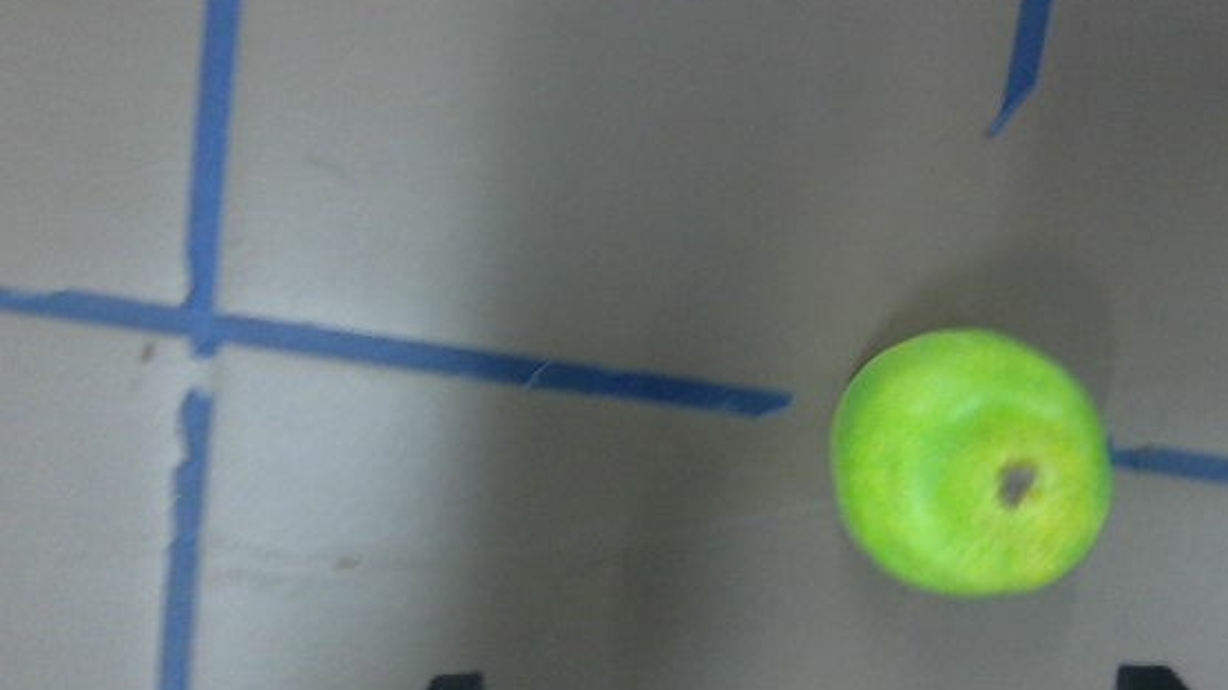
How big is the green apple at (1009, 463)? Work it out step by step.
True size ~ 7.7 cm
Opposite edges: (833, 463), (1109, 463)
Size in the image = 1109 - 833 = 276 px
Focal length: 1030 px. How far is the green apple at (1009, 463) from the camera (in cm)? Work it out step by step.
Depth = focal length * true size / size in the image = 1030 * 7.7 / 276 = 28.7 cm
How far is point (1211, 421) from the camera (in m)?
0.349
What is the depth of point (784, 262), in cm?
33.0
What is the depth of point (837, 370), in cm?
33.7
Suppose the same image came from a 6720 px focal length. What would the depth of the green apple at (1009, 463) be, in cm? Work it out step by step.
Depth = focal length * true size / size in the image = 6720 * 7.7 / 276 = 187.5 cm
